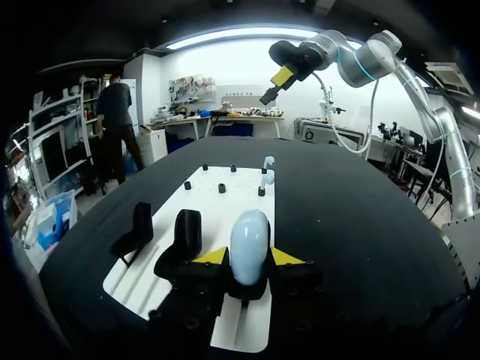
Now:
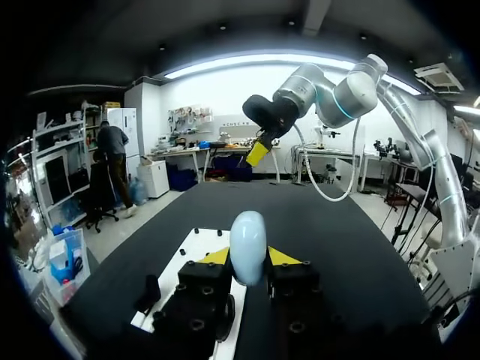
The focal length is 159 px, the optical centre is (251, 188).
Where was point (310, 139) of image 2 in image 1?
[313, 114]
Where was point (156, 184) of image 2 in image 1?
[154, 153]
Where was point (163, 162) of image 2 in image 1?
[162, 131]
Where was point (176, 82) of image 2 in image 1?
[179, 53]
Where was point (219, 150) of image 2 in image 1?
[221, 118]
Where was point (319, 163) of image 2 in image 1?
[322, 138]
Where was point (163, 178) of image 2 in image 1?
[162, 146]
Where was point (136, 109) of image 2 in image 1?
[135, 80]
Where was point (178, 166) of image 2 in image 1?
[178, 135]
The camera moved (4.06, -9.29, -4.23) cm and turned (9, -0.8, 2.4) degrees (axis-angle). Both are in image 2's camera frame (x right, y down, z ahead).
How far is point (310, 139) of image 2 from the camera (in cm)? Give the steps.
In image 1: (313, 114)
Lens distortion: too large to triangulate
Depth by eye ≈ 279.5 cm
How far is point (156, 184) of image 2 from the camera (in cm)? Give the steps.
In image 1: (154, 153)
Lens distortion: too large to triangulate
Depth by eye ≈ 243.1 cm
